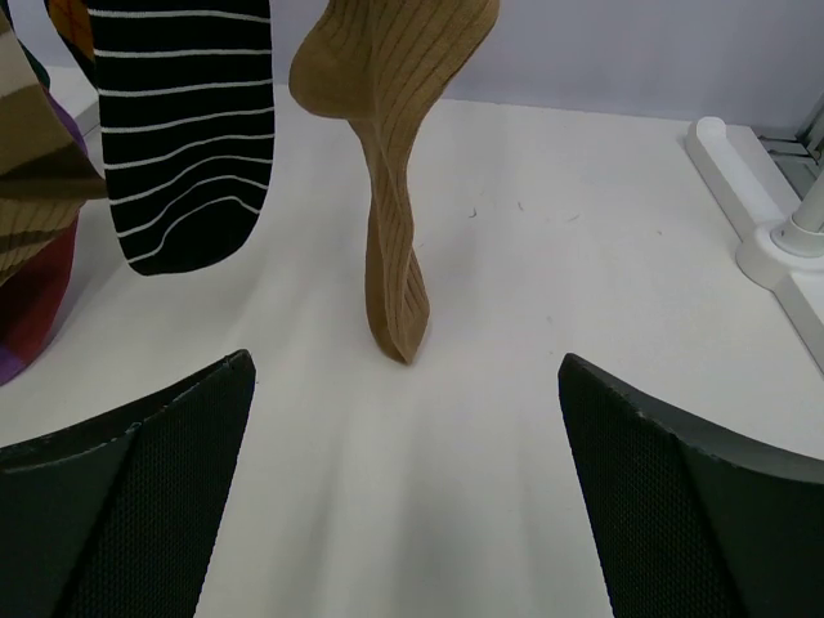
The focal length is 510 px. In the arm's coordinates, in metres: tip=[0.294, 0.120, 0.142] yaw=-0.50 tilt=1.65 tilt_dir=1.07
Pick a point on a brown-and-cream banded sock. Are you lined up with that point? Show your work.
Brown-and-cream banded sock: pixel (46, 174)
Spot straight below the gripper: (404, 531)
Offset right in the picture ≈ -0.172 m
Offset up in the picture ≈ 0.118 m
Picture right, in the arm's axes = (cos(yaw), sin(yaw)) = (cos(-0.50), sin(-0.50)) = (0.878, -0.479)
Picture up, in the arm's axes = (-sin(yaw), cos(yaw)) = (0.479, 0.878)
Move = offset right * picture right + offset up * picture up = -0.172 * (0.878, -0.479) + 0.118 * (0.479, 0.878) = (-0.094, 0.186) m
Target = tip + move = (0.294, 0.120) + (-0.094, 0.186) = (0.200, 0.306) m
Length of the move = sqrt((-0.094)^2 + 0.186^2) = 0.208 m
Lined up (within 0.02 m)? 0.208 >= 0.02, so no
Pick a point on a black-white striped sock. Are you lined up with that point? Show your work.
Black-white striped sock: pixel (184, 67)
Spot straight below the gripper: (404, 531)
Offset right in the picture ≈ -0.077 m
Offset up in the picture ≈ 0.087 m
Picture right, in the arm's axes = (cos(yaw), sin(yaw)) = (cos(-0.50), sin(-0.50)) = (0.878, -0.479)
Picture up, in the arm's axes = (-sin(yaw), cos(yaw)) = (0.479, 0.878)
Move = offset right * picture right + offset up * picture up = -0.077 * (0.878, -0.479) + 0.087 * (0.479, 0.878) = (-0.026, 0.113) m
Target = tip + move = (0.294, 0.120) + (-0.026, 0.113) = (0.268, 0.233) m
Length of the move = sqrt((-0.026)^2 + 0.113^2) = 0.116 m
Lined up (within 0.02 m)? 0.116 >= 0.02, so no
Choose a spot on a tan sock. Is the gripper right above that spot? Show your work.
Tan sock: pixel (376, 63)
Spot straight below the gripper: (404, 531)
Offset right in the picture ≈ -0.013 m
Offset up in the picture ≈ 0.106 m
Picture right, in the arm's axes = (cos(yaw), sin(yaw)) = (cos(-0.50), sin(-0.50)) = (0.878, -0.479)
Picture up, in the arm's axes = (-sin(yaw), cos(yaw)) = (0.479, 0.878)
Move = offset right * picture right + offset up * picture up = -0.013 * (0.878, -0.479) + 0.106 * (0.479, 0.878) = (0.039, 0.099) m
Target = tip + move = (0.294, 0.120) + (0.039, 0.099) = (0.333, 0.219) m
Length of the move = sqrt(0.039^2 + 0.099^2) = 0.106 m
Lined up (within 0.02 m)? 0.106 >= 0.02, so no
